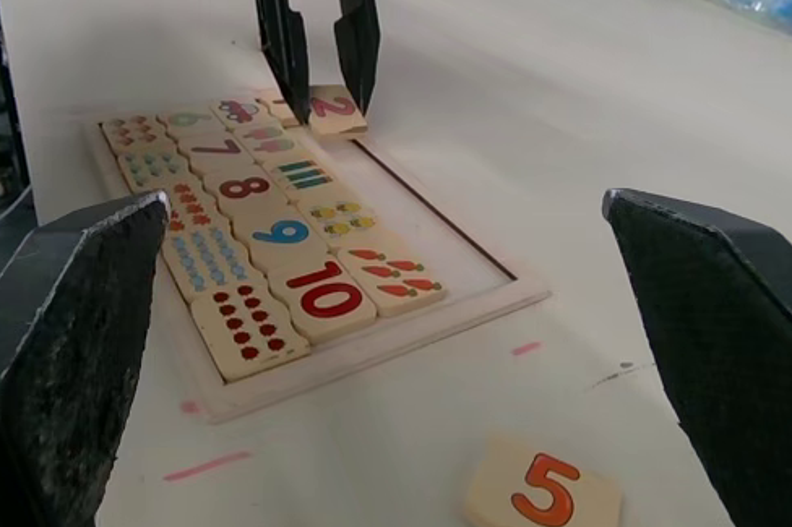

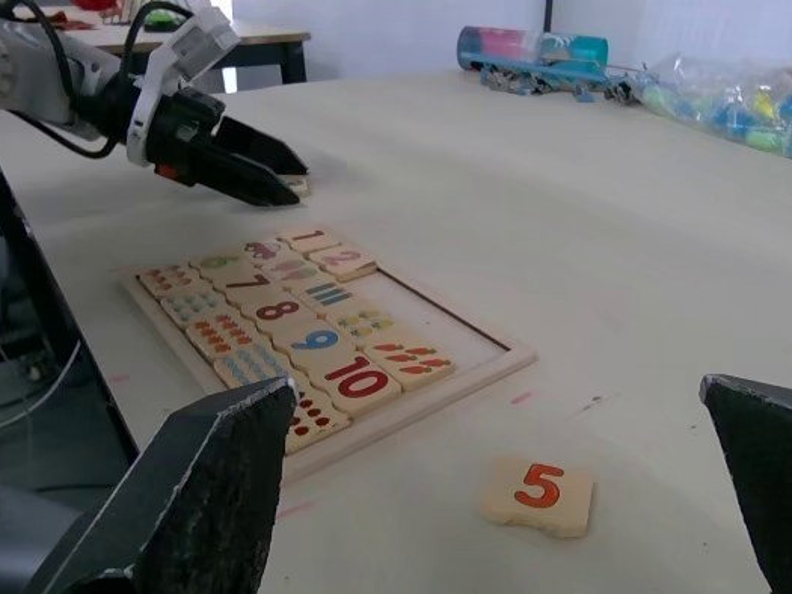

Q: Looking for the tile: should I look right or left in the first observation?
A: left
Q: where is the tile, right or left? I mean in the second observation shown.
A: right
